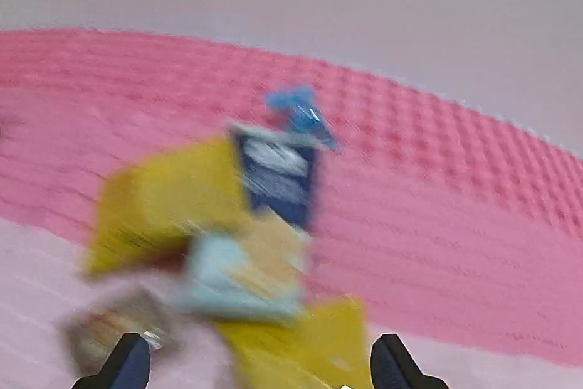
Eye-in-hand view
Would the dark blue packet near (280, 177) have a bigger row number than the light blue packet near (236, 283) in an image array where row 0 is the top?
No
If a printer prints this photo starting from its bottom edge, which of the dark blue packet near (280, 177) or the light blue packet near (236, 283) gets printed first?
The light blue packet
